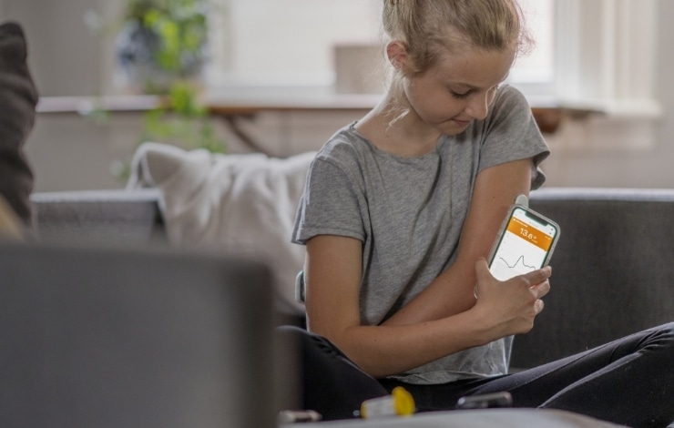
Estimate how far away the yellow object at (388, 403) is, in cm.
216.7
